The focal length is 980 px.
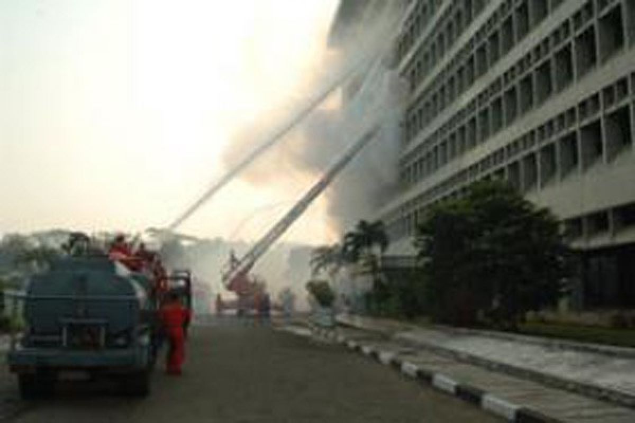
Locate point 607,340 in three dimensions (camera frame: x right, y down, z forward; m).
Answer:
(7.52, 3.34, 25.47)

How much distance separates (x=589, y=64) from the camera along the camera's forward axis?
39.5 metres

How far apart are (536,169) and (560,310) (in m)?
6.90

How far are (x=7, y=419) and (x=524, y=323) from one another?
88.2 feet

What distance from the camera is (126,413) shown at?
1393 cm

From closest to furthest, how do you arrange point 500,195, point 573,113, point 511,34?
point 500,195, point 573,113, point 511,34

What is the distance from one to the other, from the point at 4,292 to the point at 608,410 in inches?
429

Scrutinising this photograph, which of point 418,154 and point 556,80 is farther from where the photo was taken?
point 418,154

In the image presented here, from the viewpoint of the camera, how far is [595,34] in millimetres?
37969

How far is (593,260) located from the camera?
41250 millimetres

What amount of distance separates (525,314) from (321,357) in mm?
11356

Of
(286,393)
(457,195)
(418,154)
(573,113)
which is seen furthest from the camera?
(418,154)

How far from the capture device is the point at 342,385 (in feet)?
60.1

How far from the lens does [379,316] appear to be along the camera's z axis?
56.7m

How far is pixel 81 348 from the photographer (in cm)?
1579

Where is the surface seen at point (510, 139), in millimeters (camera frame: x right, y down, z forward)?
(9613, -3564, 48844)

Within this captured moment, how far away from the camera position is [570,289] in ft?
125

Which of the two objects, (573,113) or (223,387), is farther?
(573,113)

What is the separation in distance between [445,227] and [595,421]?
74.2 ft

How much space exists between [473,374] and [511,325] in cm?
1420

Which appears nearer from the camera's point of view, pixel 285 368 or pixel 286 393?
pixel 286 393

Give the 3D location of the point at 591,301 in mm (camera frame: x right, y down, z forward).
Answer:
(11526, 3790, 41281)

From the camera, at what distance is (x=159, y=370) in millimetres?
21703
